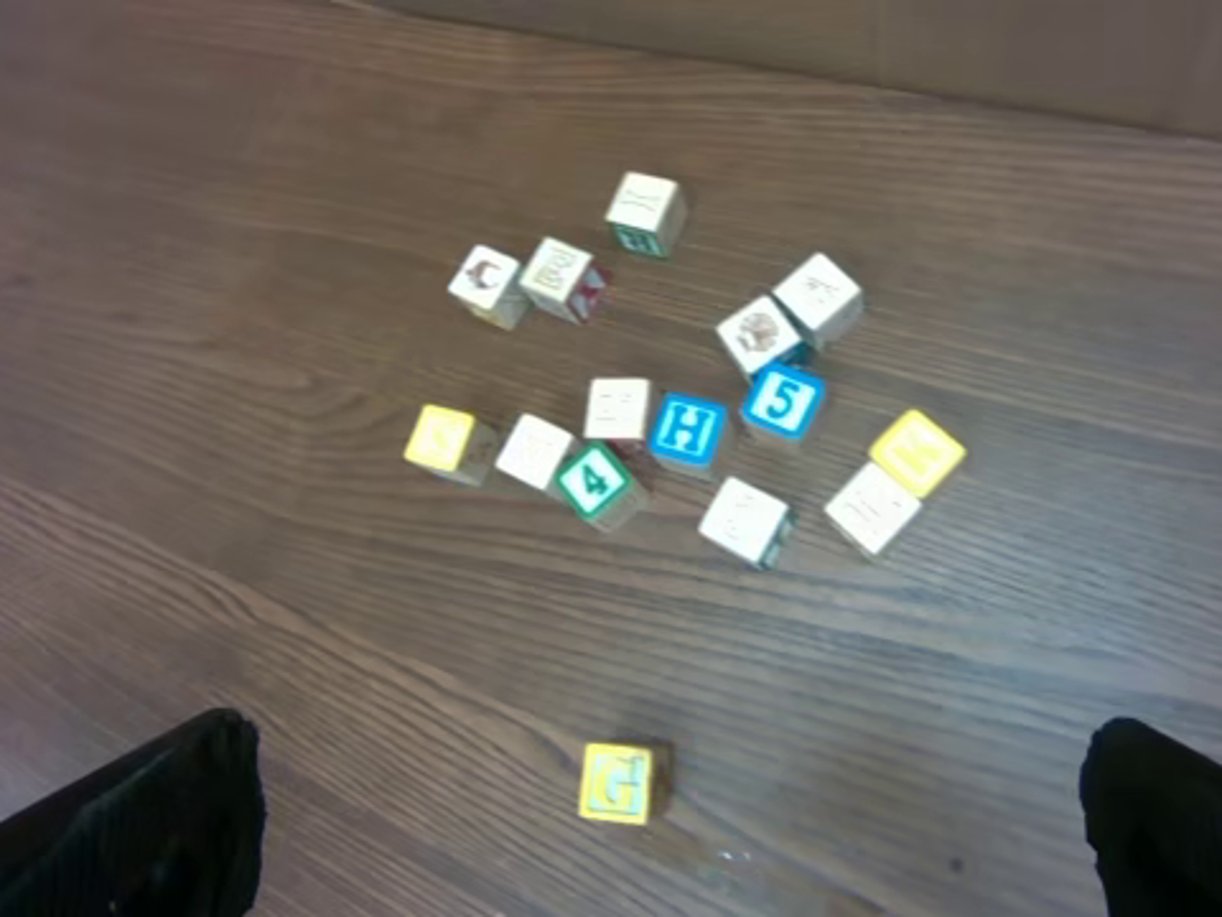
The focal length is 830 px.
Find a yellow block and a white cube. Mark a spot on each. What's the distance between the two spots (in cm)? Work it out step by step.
Yellow block: pixel (915, 449), depth ≈ 35.6 cm
White cube: pixel (818, 294), depth ≈ 39.1 cm
Offset in the image plane ≈ 8.2 cm
Depth offset = 39.1 − 35.6 = 3.5 cm
Total distance = √(offset in the image plane² + depth offset²) = √(8.2² + 3.5²) = 8.9 cm
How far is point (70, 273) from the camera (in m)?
0.563
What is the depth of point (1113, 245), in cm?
39.6
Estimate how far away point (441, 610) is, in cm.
42.1
